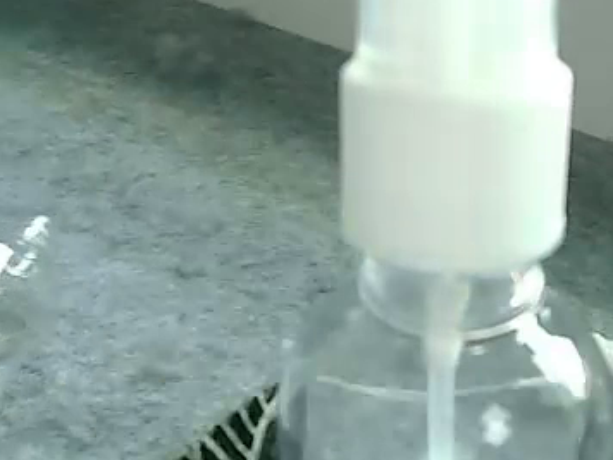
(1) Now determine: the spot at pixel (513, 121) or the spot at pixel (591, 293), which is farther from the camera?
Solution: the spot at pixel (591, 293)
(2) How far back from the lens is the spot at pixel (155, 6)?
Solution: 50.5 centimeters
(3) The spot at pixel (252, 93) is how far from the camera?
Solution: 43.5 centimeters
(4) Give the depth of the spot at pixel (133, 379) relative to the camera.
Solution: 26.4 centimeters
